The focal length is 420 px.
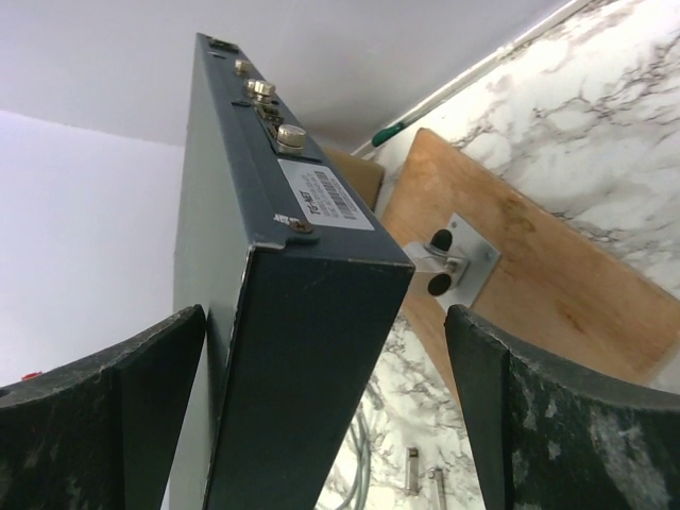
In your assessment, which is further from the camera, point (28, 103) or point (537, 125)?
point (28, 103)

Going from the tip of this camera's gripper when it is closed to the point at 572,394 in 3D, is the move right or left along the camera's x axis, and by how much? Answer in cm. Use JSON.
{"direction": "right", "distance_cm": 4.3}

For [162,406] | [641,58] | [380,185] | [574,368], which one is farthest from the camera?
[380,185]

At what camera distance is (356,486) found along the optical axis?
65.8cm

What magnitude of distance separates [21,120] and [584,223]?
100.9 cm

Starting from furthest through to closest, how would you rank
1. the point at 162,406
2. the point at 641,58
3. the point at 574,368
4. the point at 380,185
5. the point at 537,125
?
the point at 380,185 → the point at 537,125 → the point at 641,58 → the point at 162,406 → the point at 574,368

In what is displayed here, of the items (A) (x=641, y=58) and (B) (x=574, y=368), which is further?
(A) (x=641, y=58)

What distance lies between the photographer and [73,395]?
75 millimetres

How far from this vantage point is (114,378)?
87 mm

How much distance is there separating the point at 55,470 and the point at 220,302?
5.4 cm

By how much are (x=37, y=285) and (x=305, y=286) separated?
942 millimetres

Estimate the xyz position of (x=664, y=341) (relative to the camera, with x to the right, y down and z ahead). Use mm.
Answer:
(220, 57, 281)

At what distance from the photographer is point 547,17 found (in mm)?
439

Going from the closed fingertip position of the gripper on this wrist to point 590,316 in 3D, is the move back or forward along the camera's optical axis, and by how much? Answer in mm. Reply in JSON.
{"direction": "forward", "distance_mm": 184}

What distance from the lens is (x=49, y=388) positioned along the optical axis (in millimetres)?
78

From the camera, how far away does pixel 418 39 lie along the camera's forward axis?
1.698 feet

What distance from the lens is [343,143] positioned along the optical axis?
839mm

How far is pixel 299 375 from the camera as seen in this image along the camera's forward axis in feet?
0.370

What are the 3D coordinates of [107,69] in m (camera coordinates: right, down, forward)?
(-0.374, -0.299, 0.653)

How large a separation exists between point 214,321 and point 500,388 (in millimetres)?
83

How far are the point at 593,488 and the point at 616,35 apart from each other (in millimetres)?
425

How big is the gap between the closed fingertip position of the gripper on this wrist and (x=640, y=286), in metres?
0.271

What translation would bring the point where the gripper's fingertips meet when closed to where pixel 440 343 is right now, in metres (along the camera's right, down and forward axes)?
(0.123, 0.084, 0.351)

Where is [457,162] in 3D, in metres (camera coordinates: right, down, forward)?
(0.143, -0.121, 0.522)

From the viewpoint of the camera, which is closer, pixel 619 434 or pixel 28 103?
pixel 619 434

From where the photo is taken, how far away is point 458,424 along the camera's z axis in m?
0.470
